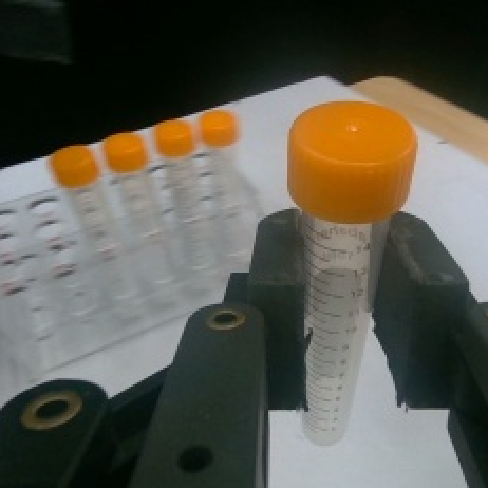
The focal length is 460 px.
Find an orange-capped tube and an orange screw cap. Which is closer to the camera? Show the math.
Orange-capped tube: pixel (351, 138), depth ≈ 6.8 cm
Orange screw cap: pixel (123, 144), depth ≈ 21.6 cm
Comparison: 6.8 < 21.6
Closer to the camera: orange-capped tube
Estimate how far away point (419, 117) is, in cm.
53.0
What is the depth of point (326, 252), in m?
0.078
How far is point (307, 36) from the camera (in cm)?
122.9
